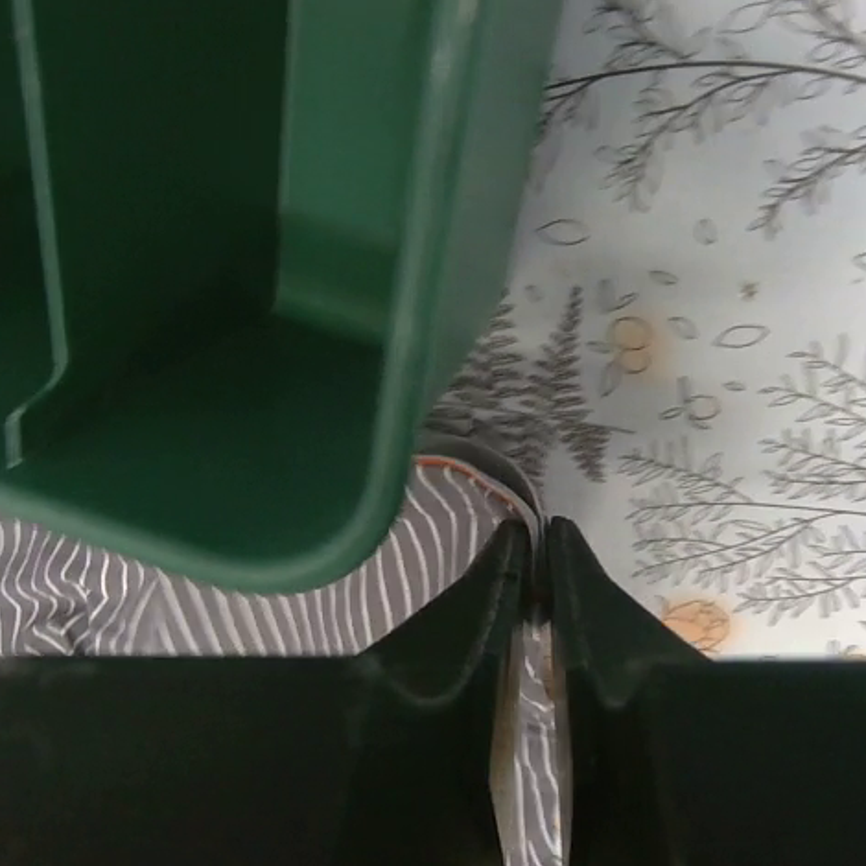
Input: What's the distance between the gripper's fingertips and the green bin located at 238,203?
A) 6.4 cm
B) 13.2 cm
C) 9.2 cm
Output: C)
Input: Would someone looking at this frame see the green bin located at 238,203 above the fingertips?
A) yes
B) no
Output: A)
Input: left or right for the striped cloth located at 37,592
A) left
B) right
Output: A)
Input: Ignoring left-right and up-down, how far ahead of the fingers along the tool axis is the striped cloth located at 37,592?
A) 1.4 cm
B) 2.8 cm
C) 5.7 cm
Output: B)
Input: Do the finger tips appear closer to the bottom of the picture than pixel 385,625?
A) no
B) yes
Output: A)
